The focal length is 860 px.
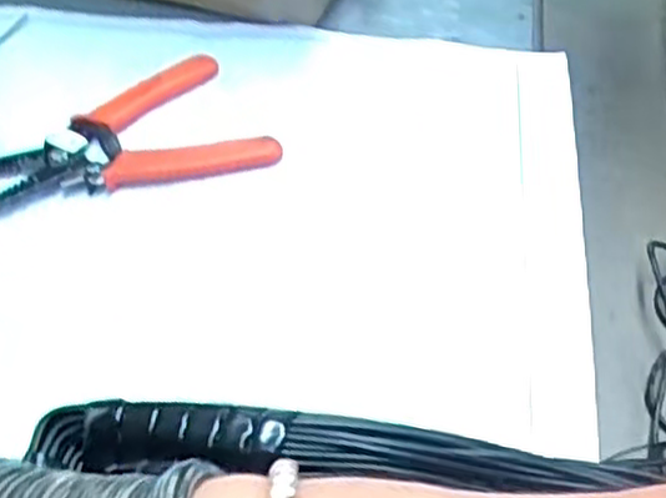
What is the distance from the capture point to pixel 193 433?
316 mm

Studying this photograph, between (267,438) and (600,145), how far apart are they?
88.6 cm

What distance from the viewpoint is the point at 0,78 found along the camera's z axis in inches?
23.84

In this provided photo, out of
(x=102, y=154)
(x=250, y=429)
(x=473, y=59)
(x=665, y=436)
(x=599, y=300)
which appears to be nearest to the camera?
(x=250, y=429)

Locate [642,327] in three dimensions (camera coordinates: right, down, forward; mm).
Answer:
(340, 86, 935)

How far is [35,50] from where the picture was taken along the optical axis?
58.9 centimetres

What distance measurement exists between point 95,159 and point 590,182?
0.80m

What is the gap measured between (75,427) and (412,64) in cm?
32.6

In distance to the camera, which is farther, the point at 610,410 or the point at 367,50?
the point at 610,410

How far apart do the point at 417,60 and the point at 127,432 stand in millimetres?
320

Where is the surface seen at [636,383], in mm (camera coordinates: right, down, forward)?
(328, 146, 920)

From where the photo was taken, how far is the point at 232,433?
31.3 cm

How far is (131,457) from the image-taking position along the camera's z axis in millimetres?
316

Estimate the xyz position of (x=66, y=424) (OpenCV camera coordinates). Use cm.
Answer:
(-9.6, 6.3, 31.5)

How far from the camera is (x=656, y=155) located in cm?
114.8

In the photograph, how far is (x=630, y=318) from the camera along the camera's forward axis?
0.94m

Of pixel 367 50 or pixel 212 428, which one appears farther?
pixel 367 50

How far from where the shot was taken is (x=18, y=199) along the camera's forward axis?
42.4 cm

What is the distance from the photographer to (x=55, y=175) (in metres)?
0.44

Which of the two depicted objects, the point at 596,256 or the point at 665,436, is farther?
the point at 596,256

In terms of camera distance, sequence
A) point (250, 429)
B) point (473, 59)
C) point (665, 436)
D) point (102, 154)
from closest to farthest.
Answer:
point (250, 429) → point (102, 154) → point (473, 59) → point (665, 436)

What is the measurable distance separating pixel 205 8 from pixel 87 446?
13.13 inches

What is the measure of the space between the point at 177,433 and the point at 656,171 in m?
0.96
